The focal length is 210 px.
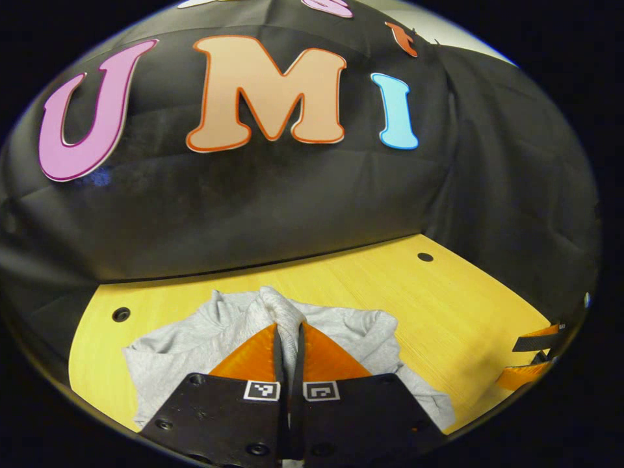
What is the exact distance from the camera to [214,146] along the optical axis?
30.9 centimetres

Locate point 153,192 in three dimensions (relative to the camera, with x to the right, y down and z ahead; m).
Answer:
(-0.286, -0.088, 0.291)

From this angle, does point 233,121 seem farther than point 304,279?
No

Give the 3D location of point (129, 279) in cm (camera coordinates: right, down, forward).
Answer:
(-45.1, 13.0, 35.8)

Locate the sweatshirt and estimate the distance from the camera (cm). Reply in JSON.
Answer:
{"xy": [182, 351], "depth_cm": 24.2}

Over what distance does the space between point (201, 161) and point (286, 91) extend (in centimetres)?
22.5

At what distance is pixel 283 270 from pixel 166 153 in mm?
395

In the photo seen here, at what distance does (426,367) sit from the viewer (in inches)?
9.54

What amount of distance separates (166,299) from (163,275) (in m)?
0.067

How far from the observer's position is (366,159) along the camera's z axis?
466 millimetres

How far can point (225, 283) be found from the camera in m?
0.432

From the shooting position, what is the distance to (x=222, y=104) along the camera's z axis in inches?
10.74

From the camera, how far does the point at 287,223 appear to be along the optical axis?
470 mm

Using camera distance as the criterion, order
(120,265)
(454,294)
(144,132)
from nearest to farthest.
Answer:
(144,132) → (120,265) → (454,294)

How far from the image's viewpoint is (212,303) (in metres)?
0.353

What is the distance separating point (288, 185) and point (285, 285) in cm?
25.0

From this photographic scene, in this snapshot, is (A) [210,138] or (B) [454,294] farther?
(B) [454,294]

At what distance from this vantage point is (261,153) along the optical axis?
362 millimetres
